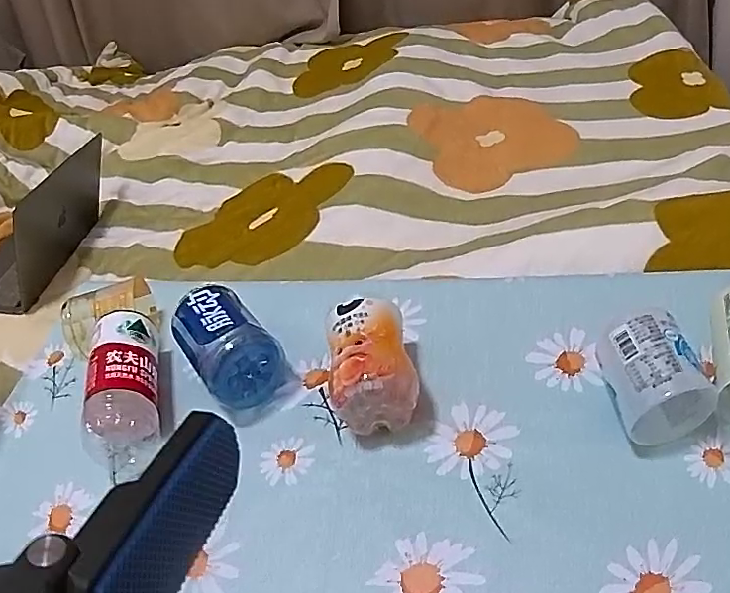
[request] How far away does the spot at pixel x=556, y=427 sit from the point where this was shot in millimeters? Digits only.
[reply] 392
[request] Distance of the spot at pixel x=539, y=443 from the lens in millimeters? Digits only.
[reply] 388
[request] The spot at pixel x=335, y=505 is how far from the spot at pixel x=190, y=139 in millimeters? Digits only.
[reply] 1006
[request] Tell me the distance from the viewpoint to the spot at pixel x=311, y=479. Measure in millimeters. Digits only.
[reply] 407
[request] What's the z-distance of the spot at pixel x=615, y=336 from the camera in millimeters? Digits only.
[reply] 369
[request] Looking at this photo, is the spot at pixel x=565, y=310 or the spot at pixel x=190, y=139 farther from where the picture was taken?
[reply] spot at pixel x=190, y=139
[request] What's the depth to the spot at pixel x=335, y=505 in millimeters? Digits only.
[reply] 390
